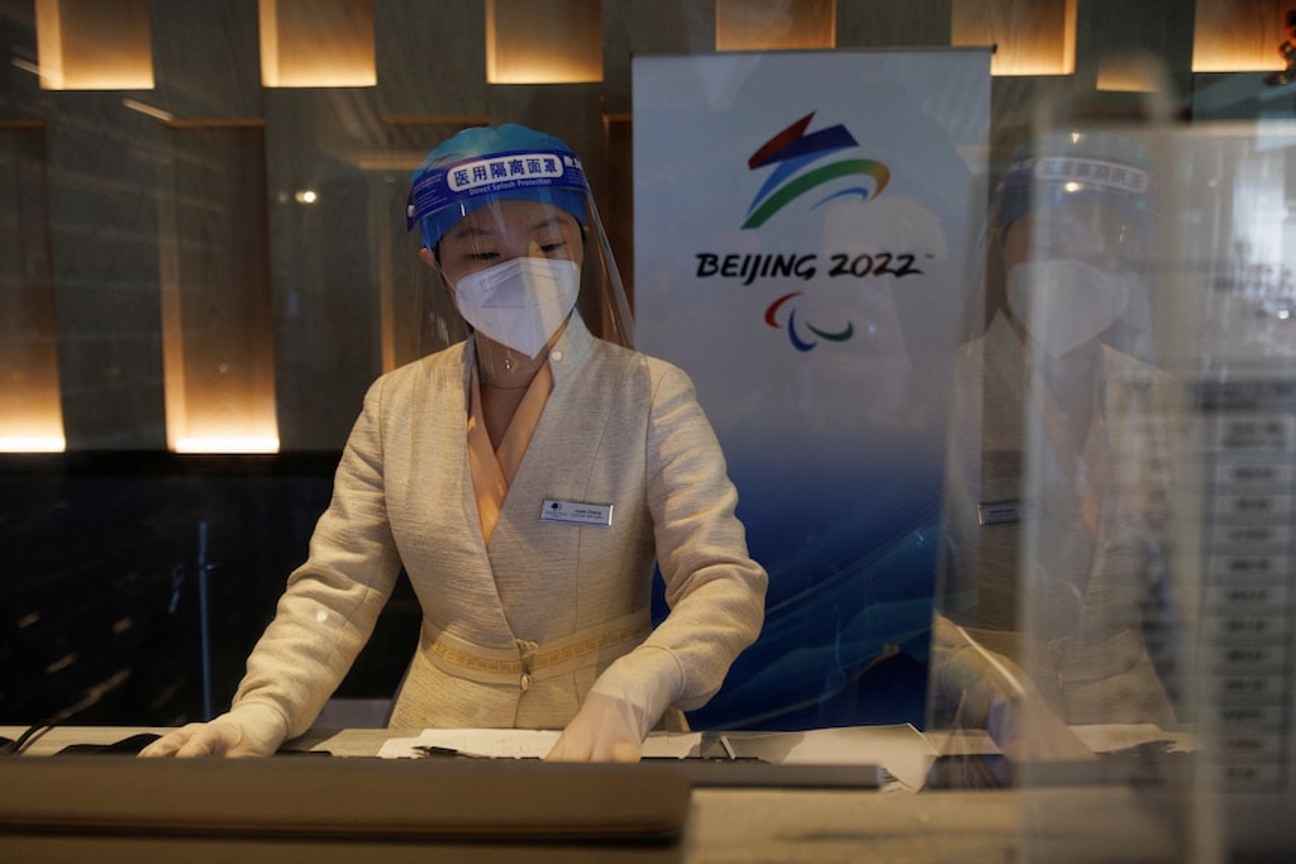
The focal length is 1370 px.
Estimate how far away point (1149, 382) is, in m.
0.84
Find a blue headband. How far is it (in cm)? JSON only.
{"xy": [493, 178], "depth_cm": 152.8}
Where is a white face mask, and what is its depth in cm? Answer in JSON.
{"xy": [519, 301], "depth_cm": 155.9}
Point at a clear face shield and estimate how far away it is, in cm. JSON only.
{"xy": [516, 257], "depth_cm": 154.0}
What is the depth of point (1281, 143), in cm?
82.5
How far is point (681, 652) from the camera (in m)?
1.41
